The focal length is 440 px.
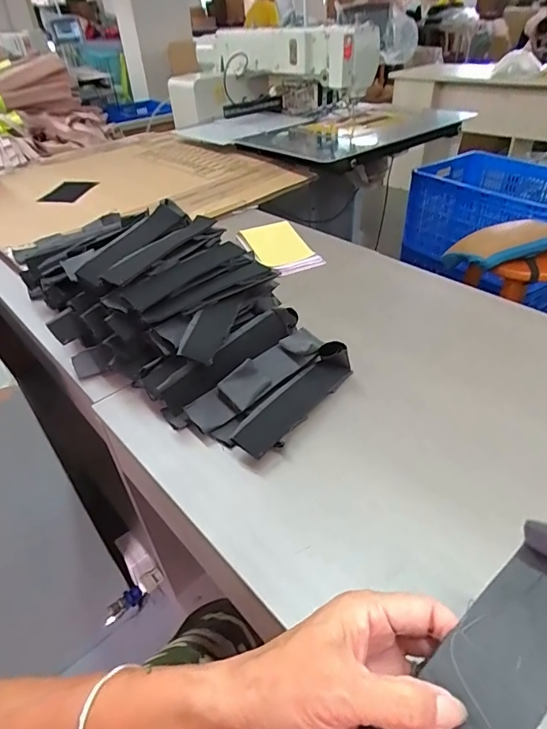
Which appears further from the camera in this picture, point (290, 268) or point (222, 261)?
point (290, 268)

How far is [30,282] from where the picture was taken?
74.8 centimetres

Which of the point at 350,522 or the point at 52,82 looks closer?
the point at 350,522

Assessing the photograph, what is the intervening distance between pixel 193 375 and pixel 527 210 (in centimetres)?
136.1

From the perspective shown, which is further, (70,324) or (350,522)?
(70,324)

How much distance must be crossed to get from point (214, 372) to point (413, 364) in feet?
0.984

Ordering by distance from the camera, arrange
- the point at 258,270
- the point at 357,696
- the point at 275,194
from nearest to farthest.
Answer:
the point at 357,696 < the point at 258,270 < the point at 275,194

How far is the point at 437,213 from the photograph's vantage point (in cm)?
171.3

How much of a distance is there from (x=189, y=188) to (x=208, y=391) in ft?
2.636

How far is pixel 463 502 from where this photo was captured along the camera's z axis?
553 millimetres

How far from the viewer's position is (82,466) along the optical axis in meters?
1.124

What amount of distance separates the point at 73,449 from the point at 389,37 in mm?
1574

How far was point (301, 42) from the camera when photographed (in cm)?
121.8

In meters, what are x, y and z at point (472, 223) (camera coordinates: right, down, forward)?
(0.726, -0.512, 1.607)

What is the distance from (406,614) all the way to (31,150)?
186.4 cm

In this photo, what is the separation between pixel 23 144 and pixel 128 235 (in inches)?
51.55

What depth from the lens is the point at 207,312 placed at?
569 mm

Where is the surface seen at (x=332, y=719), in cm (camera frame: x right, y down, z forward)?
(2.6, 15.5, 19.2)

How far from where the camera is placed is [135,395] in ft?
1.905

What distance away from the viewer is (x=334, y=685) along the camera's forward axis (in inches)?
7.74

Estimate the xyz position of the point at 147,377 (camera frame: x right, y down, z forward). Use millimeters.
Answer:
(-159, 16, 556)

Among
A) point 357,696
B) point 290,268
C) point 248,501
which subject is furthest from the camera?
point 290,268

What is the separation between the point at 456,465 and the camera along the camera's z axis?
56.7cm
